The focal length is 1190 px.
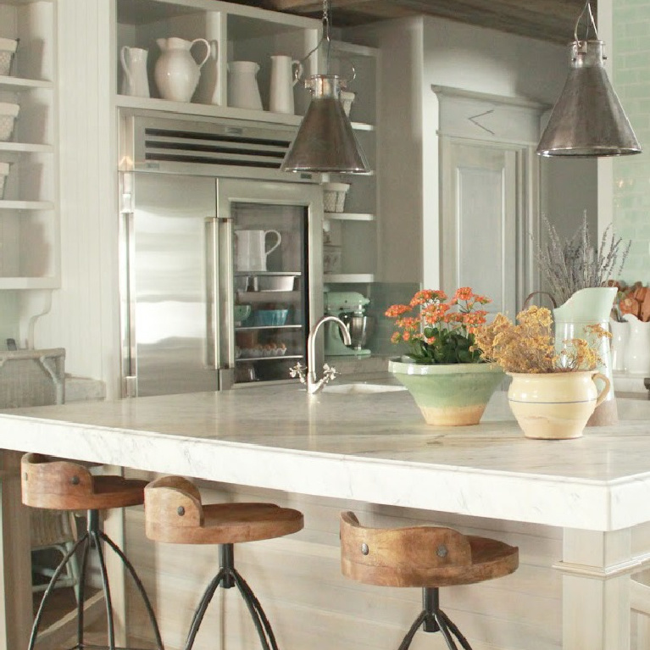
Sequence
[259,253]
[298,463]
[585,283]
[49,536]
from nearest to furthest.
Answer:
[298,463]
[585,283]
[49,536]
[259,253]

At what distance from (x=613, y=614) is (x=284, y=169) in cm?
192

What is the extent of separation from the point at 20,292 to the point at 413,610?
10.1 feet

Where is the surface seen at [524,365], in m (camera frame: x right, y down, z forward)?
(0.47, 0.10, 2.82)

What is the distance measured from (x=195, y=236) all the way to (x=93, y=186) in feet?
1.63

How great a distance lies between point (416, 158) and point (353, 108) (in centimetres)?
46

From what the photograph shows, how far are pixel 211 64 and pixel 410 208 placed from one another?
147 cm

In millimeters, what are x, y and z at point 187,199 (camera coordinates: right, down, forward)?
(-609, -556, 5281)

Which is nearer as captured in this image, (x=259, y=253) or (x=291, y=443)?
(x=291, y=443)

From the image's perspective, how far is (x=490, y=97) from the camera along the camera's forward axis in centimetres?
694

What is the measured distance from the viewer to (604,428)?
3045 mm

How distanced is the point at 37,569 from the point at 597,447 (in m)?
3.41

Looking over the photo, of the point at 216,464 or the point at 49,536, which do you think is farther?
the point at 49,536

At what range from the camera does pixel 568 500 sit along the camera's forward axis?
2.21m

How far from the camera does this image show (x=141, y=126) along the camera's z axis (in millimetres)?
5117

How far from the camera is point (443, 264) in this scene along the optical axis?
21.8 feet

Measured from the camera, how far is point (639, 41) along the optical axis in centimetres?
532

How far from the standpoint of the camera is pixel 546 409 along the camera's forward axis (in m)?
2.77

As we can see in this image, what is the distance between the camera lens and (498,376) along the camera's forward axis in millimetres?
3107

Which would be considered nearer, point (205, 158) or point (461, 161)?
point (205, 158)

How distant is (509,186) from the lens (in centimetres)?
728

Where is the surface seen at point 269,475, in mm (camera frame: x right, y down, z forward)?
(-125, 341, 2705)

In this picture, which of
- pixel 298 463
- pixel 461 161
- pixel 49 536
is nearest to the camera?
pixel 298 463
